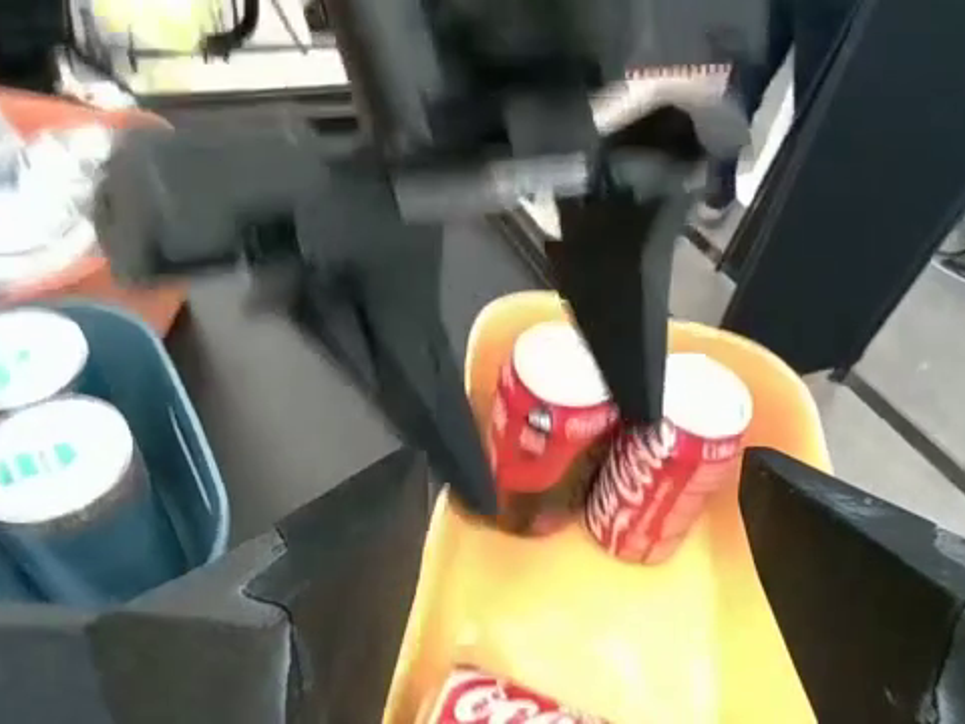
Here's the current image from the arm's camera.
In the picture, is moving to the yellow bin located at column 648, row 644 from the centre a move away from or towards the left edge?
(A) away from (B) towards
(A)

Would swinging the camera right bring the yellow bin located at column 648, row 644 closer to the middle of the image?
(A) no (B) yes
(B)

